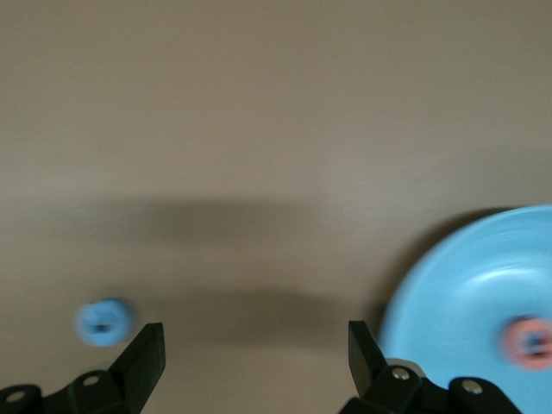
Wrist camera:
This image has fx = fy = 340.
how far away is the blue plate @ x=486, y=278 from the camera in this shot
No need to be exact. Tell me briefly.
22 cm, roughly.

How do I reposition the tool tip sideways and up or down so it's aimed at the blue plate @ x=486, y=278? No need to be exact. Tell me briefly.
Roughly 15 cm to the right and 1 cm up.

